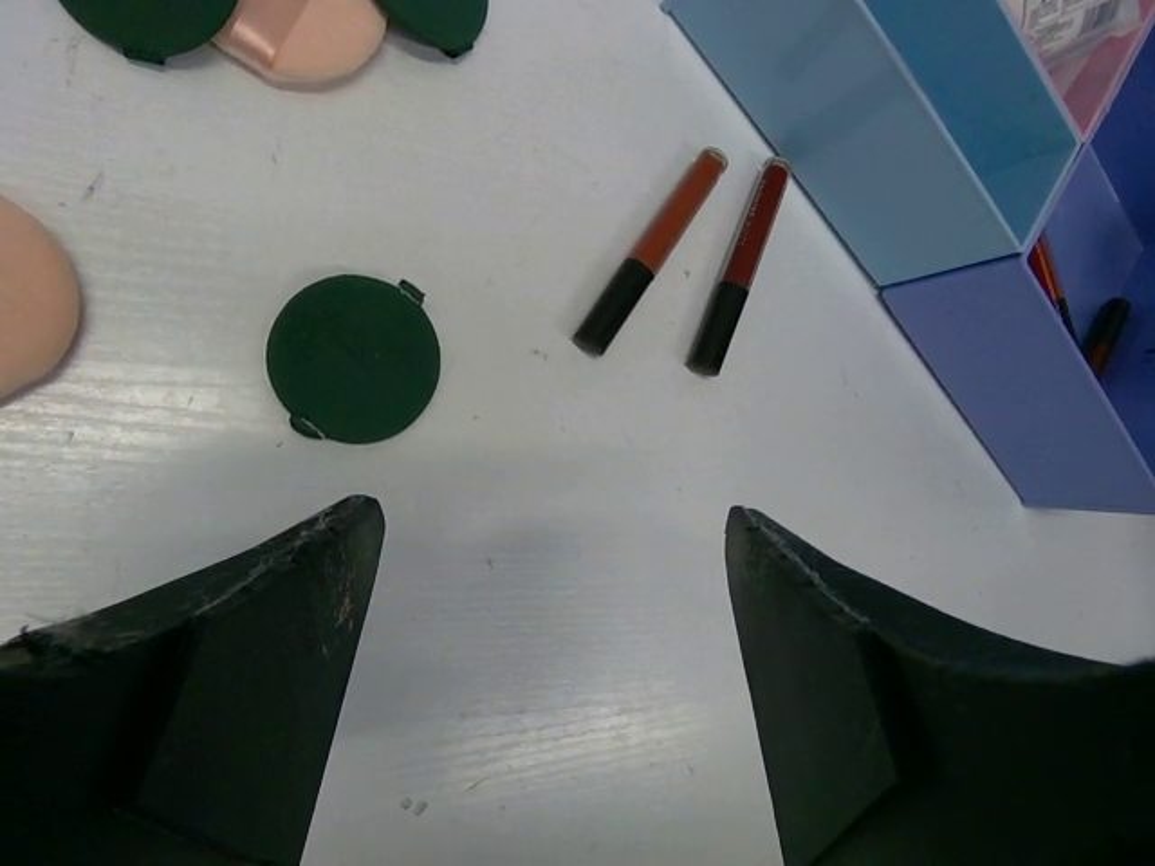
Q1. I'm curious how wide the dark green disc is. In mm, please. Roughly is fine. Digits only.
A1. 53

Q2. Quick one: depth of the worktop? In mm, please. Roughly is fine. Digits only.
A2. 256

